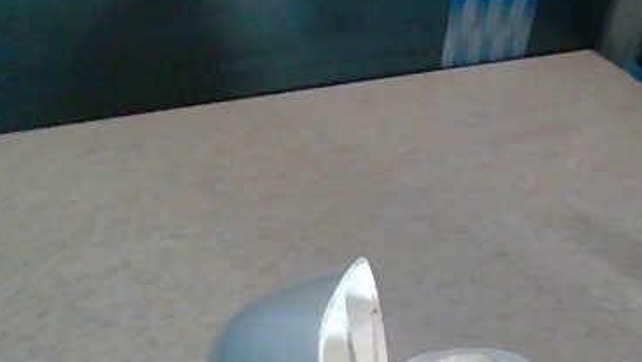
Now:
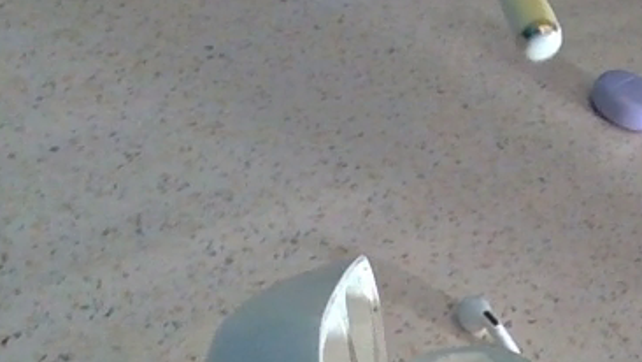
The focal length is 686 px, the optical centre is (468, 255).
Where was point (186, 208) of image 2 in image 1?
out of view
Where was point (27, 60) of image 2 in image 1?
[247, 294]
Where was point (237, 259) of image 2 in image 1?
out of view
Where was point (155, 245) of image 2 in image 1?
out of view
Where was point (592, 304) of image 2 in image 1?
out of view
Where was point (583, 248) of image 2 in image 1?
out of view
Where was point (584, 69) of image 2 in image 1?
out of view
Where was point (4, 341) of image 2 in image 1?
out of view
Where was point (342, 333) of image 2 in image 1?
on the gripper
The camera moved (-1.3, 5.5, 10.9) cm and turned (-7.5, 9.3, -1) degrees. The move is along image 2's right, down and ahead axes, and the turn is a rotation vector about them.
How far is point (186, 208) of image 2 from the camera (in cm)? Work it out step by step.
Match in image 1: out of view, so can't triangulate
Estimated depth ≈ 28.3 cm
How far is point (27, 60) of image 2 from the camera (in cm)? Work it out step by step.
Match in image 1: (247, 294)
Lens distortion: too large to triangulate
Estimated depth ≈ 31.2 cm
